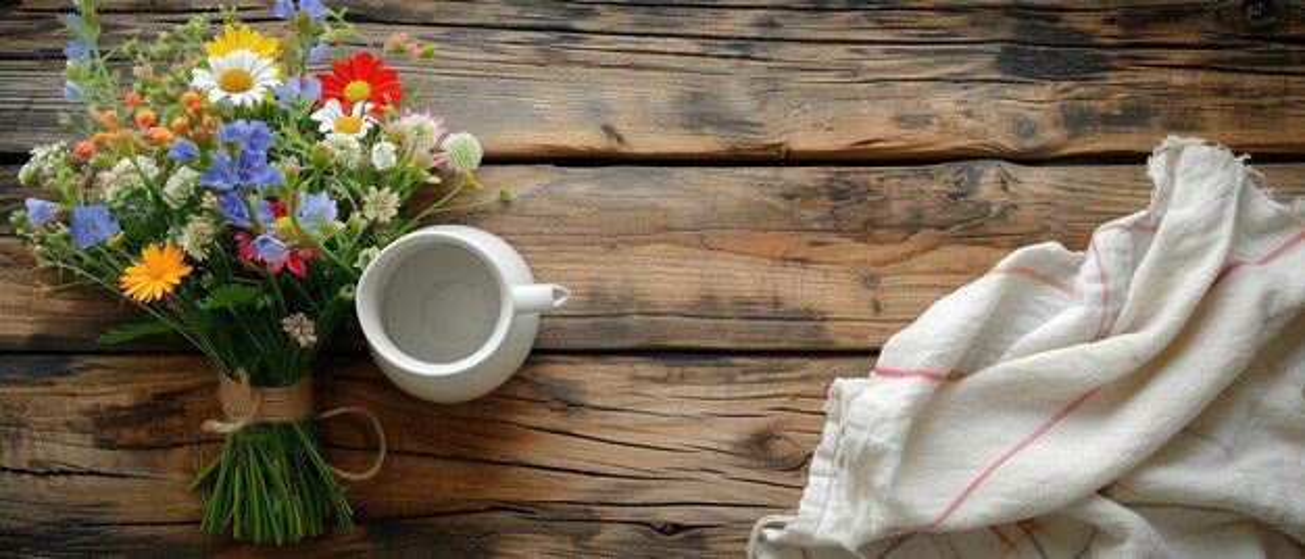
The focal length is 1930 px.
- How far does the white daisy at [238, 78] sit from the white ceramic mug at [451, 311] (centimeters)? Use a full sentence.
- The distance from the white ceramic mug at [451, 311] to the white daisy at [238, 78] is 17.8 cm.
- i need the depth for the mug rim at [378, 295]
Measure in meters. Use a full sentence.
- The mug rim at [378, 295] has a depth from the camera of 1.079 m.
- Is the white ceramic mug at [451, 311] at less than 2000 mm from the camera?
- yes
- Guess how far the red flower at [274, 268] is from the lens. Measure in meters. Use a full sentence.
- The camera is separated from the red flower at [274, 268] by 1.031 m.
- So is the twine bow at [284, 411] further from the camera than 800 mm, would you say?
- yes
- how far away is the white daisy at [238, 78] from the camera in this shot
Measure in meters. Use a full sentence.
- The distance between the lens and the white daisy at [238, 78] is 1.041 m.
